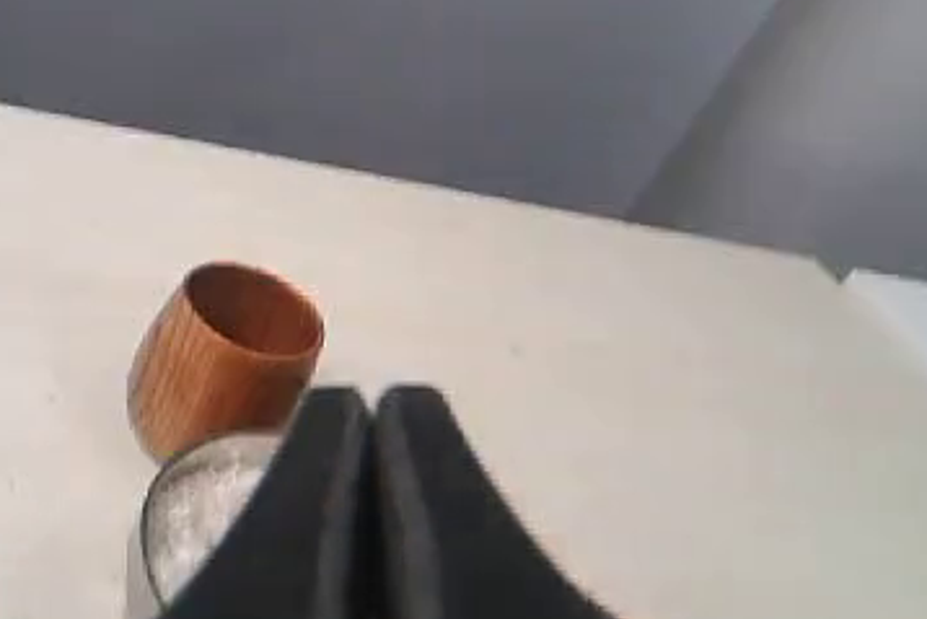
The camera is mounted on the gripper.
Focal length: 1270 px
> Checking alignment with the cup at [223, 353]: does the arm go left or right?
The cup at [223, 353]? left.
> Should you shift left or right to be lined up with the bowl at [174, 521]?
Left, judging by the image.
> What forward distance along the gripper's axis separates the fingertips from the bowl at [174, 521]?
283 millimetres from the fingertips.
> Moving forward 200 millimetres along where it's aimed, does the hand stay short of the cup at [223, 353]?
Yes.
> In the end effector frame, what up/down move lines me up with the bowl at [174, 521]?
217 millimetres down in the wrist view.
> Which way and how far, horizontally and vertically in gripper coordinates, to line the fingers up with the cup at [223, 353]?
Move the gripper 56 millimetres left and 193 millimetres down.
